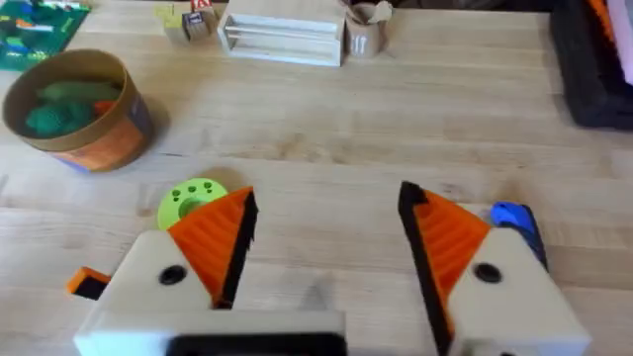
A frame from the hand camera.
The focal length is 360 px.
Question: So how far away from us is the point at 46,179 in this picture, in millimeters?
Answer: Looks like 459 millimeters.

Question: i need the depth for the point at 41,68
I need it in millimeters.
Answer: Looks like 434 millimeters.

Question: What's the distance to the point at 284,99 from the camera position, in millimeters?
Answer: Depth: 514 millimeters.

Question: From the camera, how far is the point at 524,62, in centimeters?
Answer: 53.7 centimeters or so.

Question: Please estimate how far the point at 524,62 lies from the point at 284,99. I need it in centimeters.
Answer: Roughly 36.0 centimeters.

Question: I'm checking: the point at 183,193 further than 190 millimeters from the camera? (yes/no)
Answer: yes

